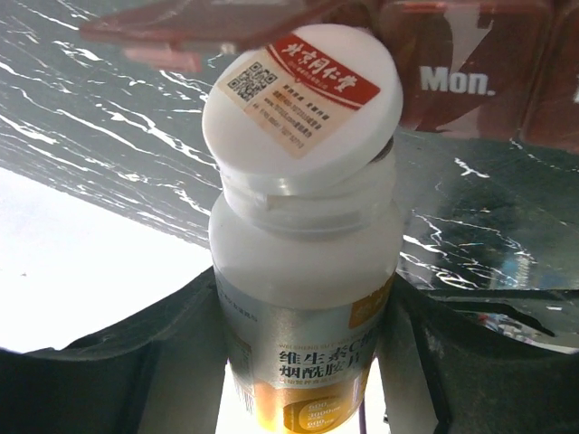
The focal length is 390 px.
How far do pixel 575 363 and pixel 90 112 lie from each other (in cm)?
25.5

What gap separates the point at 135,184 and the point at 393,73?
0.333 m

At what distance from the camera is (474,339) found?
0.072 m

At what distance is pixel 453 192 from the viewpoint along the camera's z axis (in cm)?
16.6

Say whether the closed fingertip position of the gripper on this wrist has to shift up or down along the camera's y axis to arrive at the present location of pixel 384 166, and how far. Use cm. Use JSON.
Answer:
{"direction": "up", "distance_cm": 2.9}

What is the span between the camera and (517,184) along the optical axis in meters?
0.144

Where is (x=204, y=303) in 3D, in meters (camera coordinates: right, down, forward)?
(-0.022, 0.022, 0.100)

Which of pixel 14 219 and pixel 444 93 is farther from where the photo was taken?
pixel 14 219

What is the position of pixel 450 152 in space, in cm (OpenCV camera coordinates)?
(5.9, -2.4, 14.1)

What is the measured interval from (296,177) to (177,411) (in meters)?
0.053

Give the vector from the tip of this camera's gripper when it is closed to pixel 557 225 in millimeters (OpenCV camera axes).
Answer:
(109, -15, 11)

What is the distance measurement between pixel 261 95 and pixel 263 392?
8.5 centimetres

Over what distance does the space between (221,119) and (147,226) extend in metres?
0.554

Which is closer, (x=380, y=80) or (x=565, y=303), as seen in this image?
(x=380, y=80)

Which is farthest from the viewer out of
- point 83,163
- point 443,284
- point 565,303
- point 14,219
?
point 14,219

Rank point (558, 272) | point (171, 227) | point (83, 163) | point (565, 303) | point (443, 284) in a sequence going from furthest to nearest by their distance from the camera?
1. point (171, 227)
2. point (83, 163)
3. point (443, 284)
4. point (565, 303)
5. point (558, 272)

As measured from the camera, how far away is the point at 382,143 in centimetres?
7.3

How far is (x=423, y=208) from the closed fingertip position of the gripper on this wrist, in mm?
79

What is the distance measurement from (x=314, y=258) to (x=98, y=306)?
58.6 cm

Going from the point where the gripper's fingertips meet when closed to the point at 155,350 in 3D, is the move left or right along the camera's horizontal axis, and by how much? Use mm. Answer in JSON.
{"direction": "left", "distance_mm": 30}

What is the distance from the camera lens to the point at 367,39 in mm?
79

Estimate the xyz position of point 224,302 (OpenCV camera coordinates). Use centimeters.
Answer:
(-1.7, 2.2, 10.3)

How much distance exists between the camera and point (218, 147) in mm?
76

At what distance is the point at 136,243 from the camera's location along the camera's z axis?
609 mm

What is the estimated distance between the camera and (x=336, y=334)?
0.096 m

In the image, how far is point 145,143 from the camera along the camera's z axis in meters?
0.249

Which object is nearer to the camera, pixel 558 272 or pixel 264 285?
pixel 264 285
